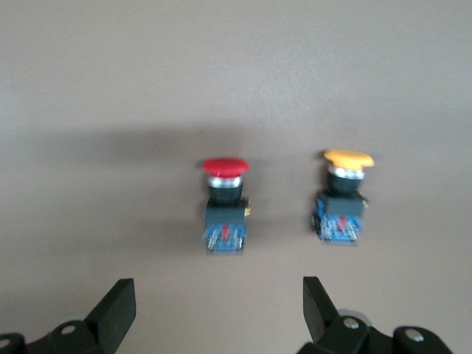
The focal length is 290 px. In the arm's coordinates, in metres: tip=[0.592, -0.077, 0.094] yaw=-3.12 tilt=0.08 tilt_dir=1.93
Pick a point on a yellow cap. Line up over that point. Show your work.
Yellow cap: at (349, 160)
Spot straight below the gripper: (221, 233)
Gap right in the image ~ 0.104 m
Gap up in the image ~ 0.059 m
Image right, in the arm's axes = (cos(yaw), sin(yaw)) = (cos(-3.12), sin(-3.12)) = (-1.000, -0.022)
Image up, in the arm's axes = (-sin(yaw), cos(yaw)) = (0.022, -1.000)
Move = gap right * image right + gap up * image up = 0.104 * (-1.000, -0.022) + 0.059 * (0.022, -1.000) = (-0.103, -0.061) m
Goal = tip + move = (0.592, -0.077) + (-0.103, -0.061) = (0.489, -0.138) m
Distance to move = sqrt((-0.103)**2 + (-0.061)**2) = 0.120 m
Lined up already (within 0.02 m)? 0.120 >= 0.02, so no
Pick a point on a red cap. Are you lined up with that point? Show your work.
Red cap: at (223, 167)
Spot straight below the gripper: (221, 233)
Gap right in the image ~ 0.003 m
Gap up in the image ~ 0.054 m
Image right, in the arm's axes = (cos(yaw), sin(yaw)) = (cos(-3.12), sin(-3.12)) = (-1.000, -0.022)
Image up, in the arm's axes = (-sin(yaw), cos(yaw)) = (0.022, -1.000)
Move = gap right * image right + gap up * image up = 0.003 * (-1.000, -0.022) + 0.054 * (0.022, -1.000) = (-0.002, -0.054) m
Goal = tip + move = (0.592, -0.077) + (-0.002, -0.054) = (0.590, -0.131) m
Distance to move = sqrt((-0.002)**2 + (-0.054)**2) = 0.054 m
Lined up (within 0.02 m)? 0.054 >= 0.02, so no
